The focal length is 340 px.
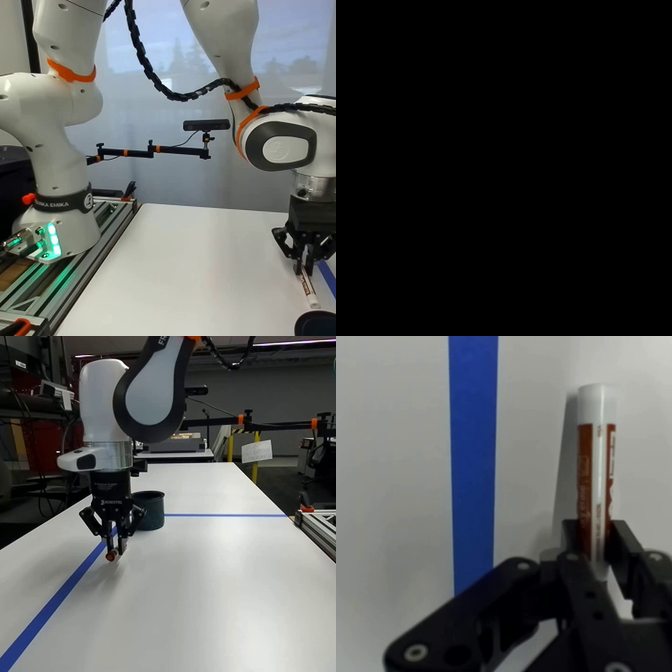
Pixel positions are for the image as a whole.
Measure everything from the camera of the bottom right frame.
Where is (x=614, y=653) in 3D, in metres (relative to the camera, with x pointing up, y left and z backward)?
(-0.032, -0.023, -0.071)

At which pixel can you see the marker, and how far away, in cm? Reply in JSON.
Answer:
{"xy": [596, 467], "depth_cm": 15.3}

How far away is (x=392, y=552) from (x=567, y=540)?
109 millimetres

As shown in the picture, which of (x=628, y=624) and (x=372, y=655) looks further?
(x=372, y=655)

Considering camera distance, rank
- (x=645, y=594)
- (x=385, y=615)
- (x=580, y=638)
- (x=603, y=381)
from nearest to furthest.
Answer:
(x=580, y=638)
(x=645, y=594)
(x=603, y=381)
(x=385, y=615)

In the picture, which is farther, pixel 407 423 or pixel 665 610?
pixel 407 423

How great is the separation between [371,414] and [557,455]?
0.10 meters

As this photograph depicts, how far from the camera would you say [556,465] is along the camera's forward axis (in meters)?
0.18

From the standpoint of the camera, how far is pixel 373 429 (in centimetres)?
18.2

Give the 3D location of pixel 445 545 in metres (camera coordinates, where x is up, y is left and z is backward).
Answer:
(-0.024, 0.033, -0.201)

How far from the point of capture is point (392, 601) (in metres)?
0.22

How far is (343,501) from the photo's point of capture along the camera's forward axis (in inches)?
7.75

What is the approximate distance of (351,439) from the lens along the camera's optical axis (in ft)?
0.61

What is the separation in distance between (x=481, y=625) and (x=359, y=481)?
130mm

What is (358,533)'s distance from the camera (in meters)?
0.20

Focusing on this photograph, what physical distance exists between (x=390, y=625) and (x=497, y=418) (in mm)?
147

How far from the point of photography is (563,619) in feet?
0.38

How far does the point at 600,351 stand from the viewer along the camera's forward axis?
0.16 metres
